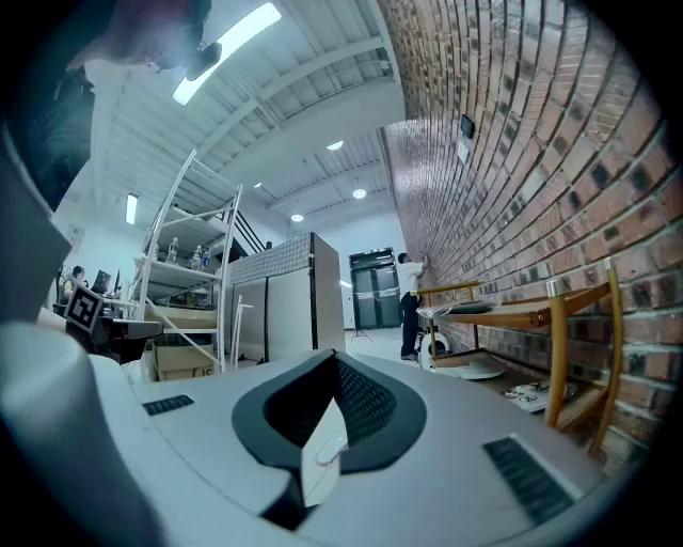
The point at (258, 339): more than 0.88 m from the lens or not?
yes
Of the point at (273, 297) and the point at (372, 255), which has the smaller depth?
the point at (273, 297)
I'd like the distance from the camera to the point at (380, 274).
5.67 m
Please tell me the depth of the point at (374, 168) as seen from the camera.
4.88 m
Compute the depth of the point at (356, 217) in camera coordinates.
6.29 m
I'd like the distance from the camera to the point at (274, 276).
2.23 m
